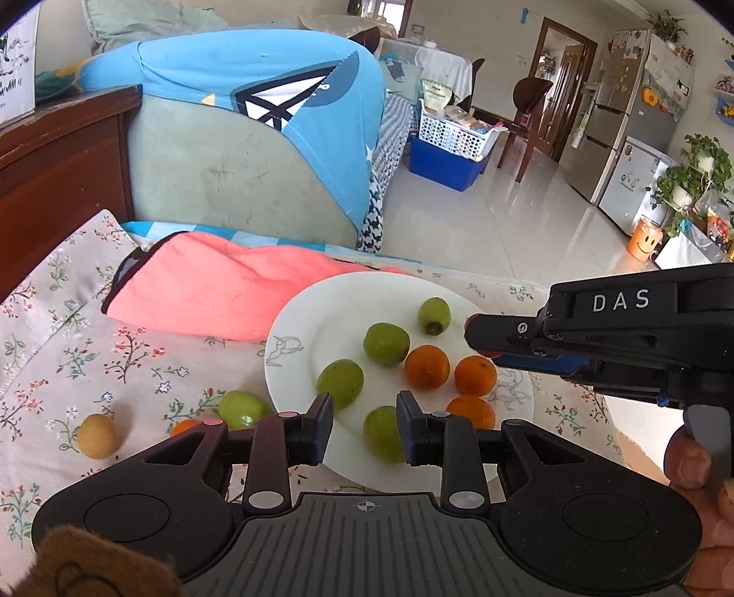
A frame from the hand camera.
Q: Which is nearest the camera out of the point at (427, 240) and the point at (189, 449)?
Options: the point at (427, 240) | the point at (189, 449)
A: the point at (189, 449)
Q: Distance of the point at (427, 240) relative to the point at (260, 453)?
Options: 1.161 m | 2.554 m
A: 1.161 m
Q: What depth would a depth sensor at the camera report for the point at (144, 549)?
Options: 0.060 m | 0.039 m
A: 0.039 m
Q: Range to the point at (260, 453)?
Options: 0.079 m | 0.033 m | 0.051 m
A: 0.079 m
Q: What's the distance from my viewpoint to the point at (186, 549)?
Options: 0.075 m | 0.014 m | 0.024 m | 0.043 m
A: 0.043 m
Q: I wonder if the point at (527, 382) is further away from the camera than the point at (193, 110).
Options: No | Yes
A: No
